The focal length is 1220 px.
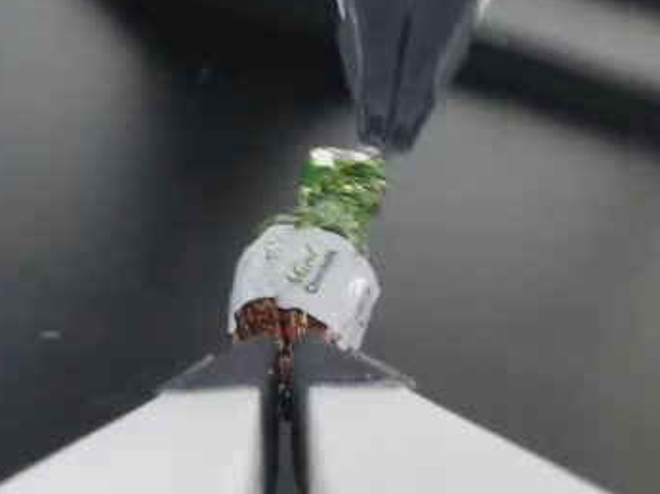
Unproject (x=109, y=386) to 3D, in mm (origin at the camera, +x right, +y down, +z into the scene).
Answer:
(-71, 45, 389)

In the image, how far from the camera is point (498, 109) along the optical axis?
23.72 inches

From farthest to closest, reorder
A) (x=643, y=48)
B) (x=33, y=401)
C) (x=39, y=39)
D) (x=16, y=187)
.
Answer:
(x=643, y=48), (x=39, y=39), (x=16, y=187), (x=33, y=401)

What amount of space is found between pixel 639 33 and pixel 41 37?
36.2 centimetres

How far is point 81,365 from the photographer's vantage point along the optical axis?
39.2 centimetres

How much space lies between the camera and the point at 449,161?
1.813 feet

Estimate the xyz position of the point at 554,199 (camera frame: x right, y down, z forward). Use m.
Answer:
(0.102, -0.022, 0.557)

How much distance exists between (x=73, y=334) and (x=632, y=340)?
228 mm

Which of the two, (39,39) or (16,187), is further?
(39,39)

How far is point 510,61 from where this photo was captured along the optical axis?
632 millimetres

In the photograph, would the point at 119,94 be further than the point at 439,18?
Yes

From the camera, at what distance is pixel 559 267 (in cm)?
51.7

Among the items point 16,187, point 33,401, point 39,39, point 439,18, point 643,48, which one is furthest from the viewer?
point 643,48

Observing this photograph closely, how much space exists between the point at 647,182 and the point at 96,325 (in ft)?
0.992

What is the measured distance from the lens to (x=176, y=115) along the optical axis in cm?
51.4

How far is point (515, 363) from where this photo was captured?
46.2 cm

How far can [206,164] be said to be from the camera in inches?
19.49

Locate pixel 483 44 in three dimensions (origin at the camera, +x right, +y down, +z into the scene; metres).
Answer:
(0.078, -0.103, 0.628)

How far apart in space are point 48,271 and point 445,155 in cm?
20.8

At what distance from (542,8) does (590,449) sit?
338 mm

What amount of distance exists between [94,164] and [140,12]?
0.404 feet

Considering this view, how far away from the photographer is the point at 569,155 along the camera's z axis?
590 mm
